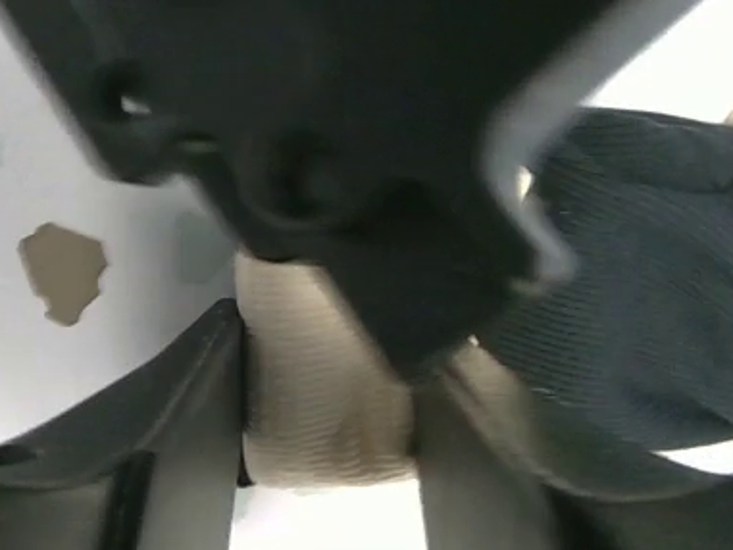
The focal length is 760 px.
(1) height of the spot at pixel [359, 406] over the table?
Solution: Roughly 29 mm
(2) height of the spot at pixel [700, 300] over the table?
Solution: Roughly 16 mm
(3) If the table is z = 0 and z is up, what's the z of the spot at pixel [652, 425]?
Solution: Roughly 17 mm
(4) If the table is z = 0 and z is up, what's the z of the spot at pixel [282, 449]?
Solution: Roughly 25 mm
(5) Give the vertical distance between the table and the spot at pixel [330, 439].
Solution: Roughly 28 mm
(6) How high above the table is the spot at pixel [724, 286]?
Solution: Roughly 17 mm
